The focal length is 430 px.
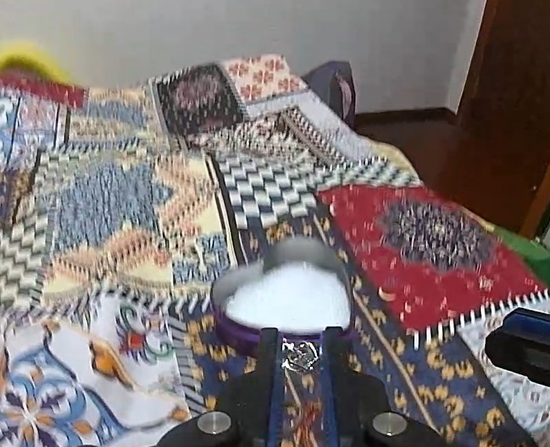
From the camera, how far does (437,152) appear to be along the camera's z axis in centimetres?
195.6

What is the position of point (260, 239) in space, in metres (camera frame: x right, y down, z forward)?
(-0.013, 0.014, 0.378)

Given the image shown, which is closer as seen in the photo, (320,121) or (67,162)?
(67,162)

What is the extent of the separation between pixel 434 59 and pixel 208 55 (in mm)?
1180

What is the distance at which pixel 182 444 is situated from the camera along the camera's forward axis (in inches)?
2.79

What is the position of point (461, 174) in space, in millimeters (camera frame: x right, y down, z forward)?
(845, -227, 1803)

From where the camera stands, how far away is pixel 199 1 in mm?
1311

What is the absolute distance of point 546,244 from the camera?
1185mm

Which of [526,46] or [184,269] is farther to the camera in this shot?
[526,46]

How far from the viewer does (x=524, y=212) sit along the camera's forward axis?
5.403 ft

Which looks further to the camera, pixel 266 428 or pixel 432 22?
pixel 432 22

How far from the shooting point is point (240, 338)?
10.58 inches

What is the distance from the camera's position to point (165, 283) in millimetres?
323

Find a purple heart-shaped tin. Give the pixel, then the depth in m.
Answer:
(280,297), 0.298 m

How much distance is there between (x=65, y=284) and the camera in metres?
0.30

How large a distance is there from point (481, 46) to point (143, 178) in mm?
2022

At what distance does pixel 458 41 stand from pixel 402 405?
2181 mm

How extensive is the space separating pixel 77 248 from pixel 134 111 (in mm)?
454

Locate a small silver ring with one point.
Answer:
[301,355]
